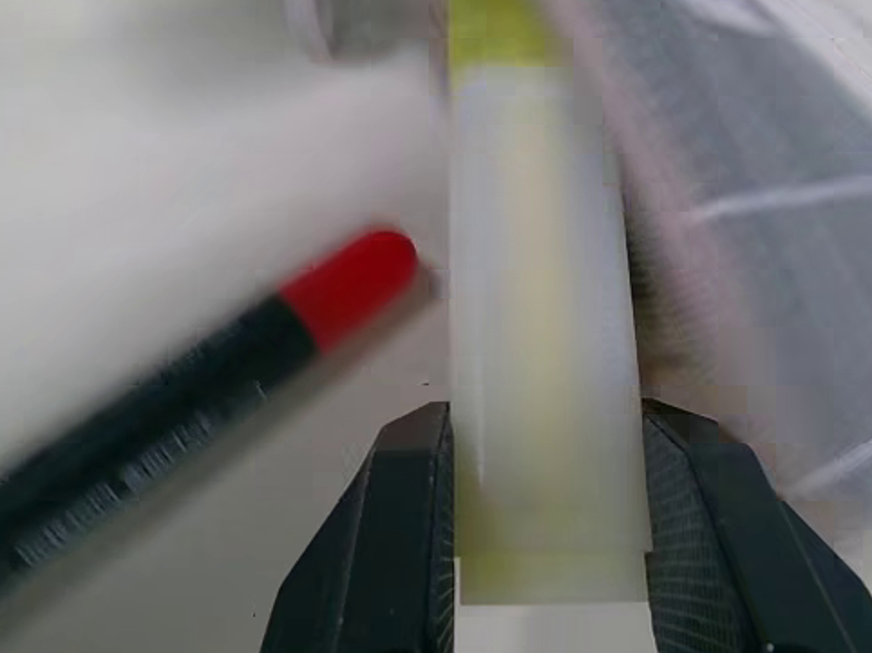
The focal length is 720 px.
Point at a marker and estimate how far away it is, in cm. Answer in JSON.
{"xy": [75, 483], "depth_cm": 13.1}
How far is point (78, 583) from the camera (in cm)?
13.7
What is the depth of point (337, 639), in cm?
6.0
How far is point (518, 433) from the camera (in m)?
0.090
